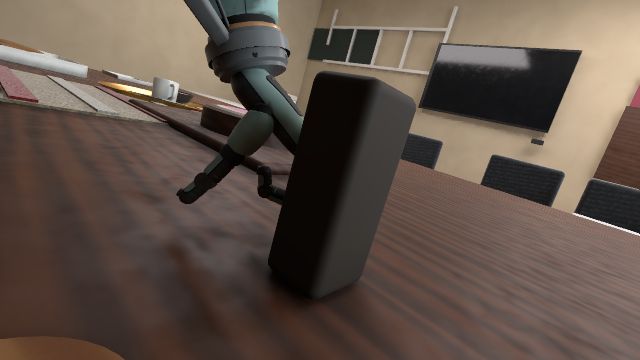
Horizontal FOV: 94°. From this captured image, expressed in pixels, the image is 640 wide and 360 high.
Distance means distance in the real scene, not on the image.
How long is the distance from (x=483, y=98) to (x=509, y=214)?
3810 mm

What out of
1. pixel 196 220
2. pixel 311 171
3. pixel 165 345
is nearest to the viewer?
pixel 165 345

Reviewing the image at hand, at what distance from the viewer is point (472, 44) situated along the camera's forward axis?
164.88 inches

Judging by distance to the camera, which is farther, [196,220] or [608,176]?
[608,176]

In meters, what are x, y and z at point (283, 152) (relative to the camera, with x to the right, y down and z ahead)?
(-0.076, -0.057, 0.626)

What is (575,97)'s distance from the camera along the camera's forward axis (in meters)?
3.478

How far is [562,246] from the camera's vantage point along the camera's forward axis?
0.571m

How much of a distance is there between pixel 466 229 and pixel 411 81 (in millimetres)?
4712

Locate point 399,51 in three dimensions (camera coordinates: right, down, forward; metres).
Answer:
(1.292, -2.088, 4.884)

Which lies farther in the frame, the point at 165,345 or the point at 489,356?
the point at 489,356

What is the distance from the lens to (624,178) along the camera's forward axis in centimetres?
316.5

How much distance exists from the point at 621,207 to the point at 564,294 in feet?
6.866

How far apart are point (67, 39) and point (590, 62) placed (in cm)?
597.9

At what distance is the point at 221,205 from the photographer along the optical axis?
1.005 ft

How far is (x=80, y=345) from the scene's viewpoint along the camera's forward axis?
0.113m

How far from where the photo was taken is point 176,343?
0.133 m

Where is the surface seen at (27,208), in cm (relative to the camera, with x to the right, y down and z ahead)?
(-20.0, 1.9, 20.5)

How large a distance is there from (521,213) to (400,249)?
0.748 metres

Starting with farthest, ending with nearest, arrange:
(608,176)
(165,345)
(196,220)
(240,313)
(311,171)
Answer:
1. (608,176)
2. (196,220)
3. (311,171)
4. (240,313)
5. (165,345)

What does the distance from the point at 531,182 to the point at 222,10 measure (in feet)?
8.318

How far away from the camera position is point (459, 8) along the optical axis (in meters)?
4.305

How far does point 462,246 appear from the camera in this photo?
394 millimetres
